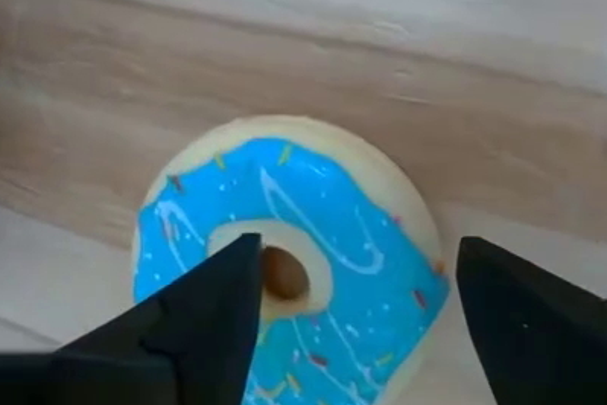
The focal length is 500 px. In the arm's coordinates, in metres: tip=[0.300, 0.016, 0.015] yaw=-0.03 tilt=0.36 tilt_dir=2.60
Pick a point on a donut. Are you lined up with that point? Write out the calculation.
Donut: at (283, 274)
Where the gripper would land: (365, 254)
Error right in the picture ≈ -0.021 m
Error up in the picture ≈ -0.009 m
Picture right, in the arm's axes = (cos(yaw), sin(yaw)) = (cos(-0.03), sin(-0.03)) = (1.000, -0.030)
Picture up, in the arm's axes = (-sin(yaw), cos(yaw)) = (0.030, 1.000)
Move = error right × picture right + error up × picture up = -0.021 × (1.000, -0.030) + (-0.009) × (0.030, 1.000) = (-0.021, -0.008) m
Goal = tip + move = (0.300, 0.016) + (-0.021, -0.008) = (0.279, 0.008) m
Length of the move = √((-0.021)² + (-0.008)²) = 0.022 m
Lined up (within 0.02 m)? 0.022 ≥ 0.02, so no
